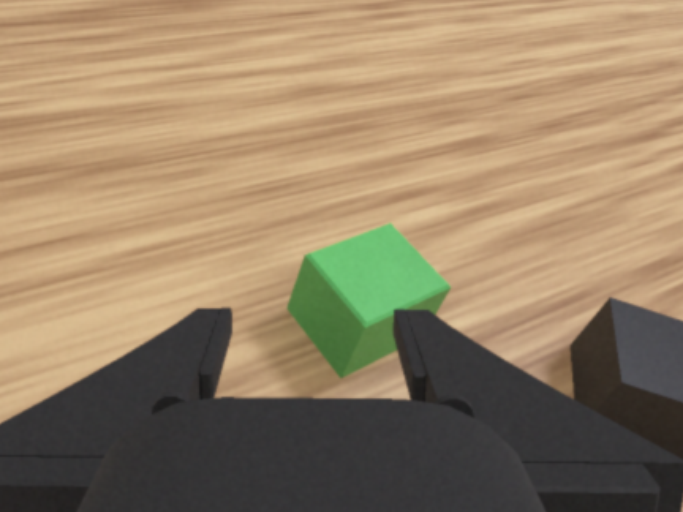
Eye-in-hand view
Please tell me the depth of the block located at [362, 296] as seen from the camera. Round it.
approximately 18 cm

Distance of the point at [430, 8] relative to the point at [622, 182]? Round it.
approximately 14 cm

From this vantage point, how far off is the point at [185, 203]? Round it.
approximately 22 cm

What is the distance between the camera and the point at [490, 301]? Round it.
approximately 23 cm

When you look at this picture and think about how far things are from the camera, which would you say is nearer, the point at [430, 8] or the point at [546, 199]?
the point at [546, 199]

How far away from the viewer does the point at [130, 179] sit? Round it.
approximately 22 cm

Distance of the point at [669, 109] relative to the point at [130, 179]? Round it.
approximately 27 cm

